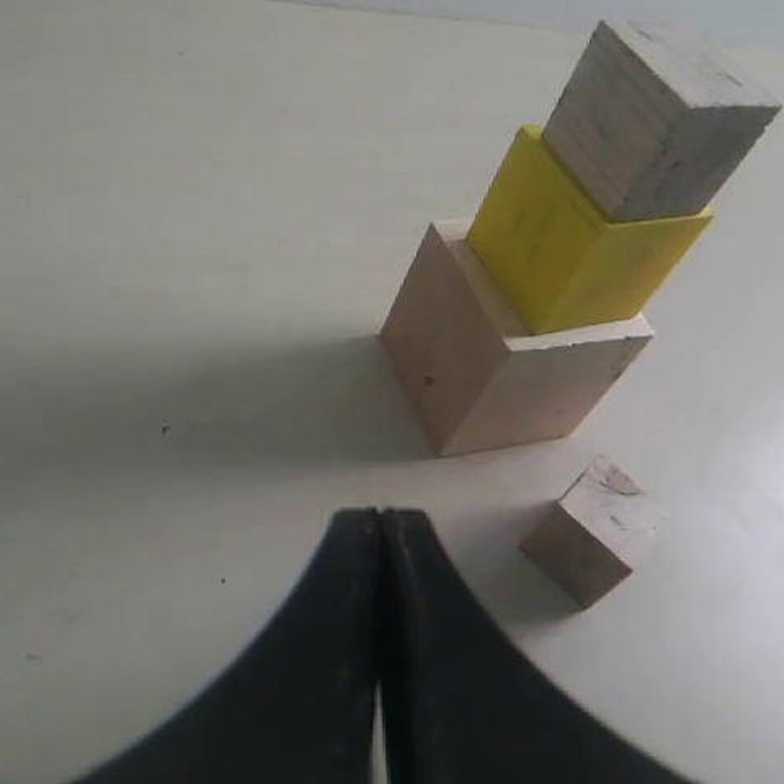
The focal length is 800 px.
1. If the robot turns its camera a little to the right, does the yellow cube @ column 569, row 268 move toward the middle of the view? Return JSON.
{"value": "yes"}
2. To approach the yellow cube @ column 569, row 268, should a gripper at the image's centre head right or left in the picture? Return JSON.
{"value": "right"}
